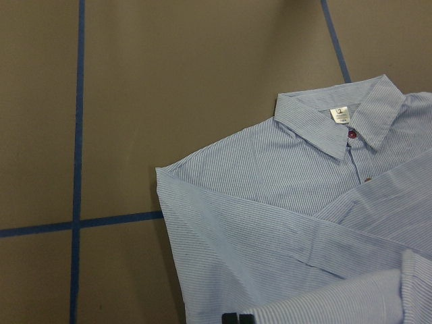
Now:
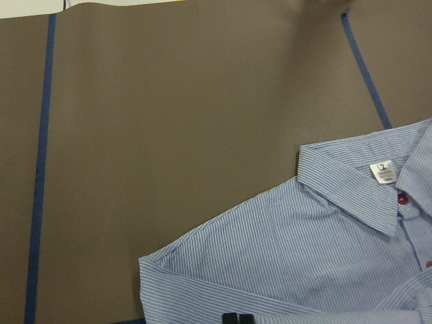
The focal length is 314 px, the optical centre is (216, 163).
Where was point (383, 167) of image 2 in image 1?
[340, 111]
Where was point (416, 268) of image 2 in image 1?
[357, 182]
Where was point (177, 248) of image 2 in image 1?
[183, 165]
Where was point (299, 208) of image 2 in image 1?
[274, 139]
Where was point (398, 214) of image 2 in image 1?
[347, 145]
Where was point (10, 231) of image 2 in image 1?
[59, 150]
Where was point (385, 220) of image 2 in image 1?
[337, 149]
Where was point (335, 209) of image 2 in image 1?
[300, 140]
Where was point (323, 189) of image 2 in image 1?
[293, 126]
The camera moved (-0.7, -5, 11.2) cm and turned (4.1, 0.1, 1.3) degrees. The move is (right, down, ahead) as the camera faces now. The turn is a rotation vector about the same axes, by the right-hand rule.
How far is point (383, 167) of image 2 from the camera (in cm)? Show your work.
Match in image 1: (340, 111)
Lens distortion: small
Corrected for the turn = (340, 111) rotated by (-4.1, -0.1, -1.3) degrees = (337, 131)
Disparity in x = 337 - 383 = -46 px
Pixels from centre = 337 - 216 = 121 px
Depth = (focal length * move right - pixels from centre * move ahead) / disparity = (314 * (-0.7) - 121 * 11.2) / (-46) = (-219.8 - 1355.2) / (-46) = -1575 / (-46) = 34.2 cm
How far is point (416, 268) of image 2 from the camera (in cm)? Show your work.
Match in image 1: (357, 182)
Lens distortion: small
Corrected for the turn = (357, 182) rotated by (-4.1, -0.1, -1.3) degrees = (358, 201)
Disparity in y = 201 - 268 = -67 px
Pixels from centre = 201 - 163 = 38 px
Depth = (focal length * move down - pixels from centre * move ahead) / disparity = (314 * (-5) - 38 * 11.2) / (-67) = (-1570 - 425.6) / (-67) = -1995.6 / (-67) = 29.8 cm
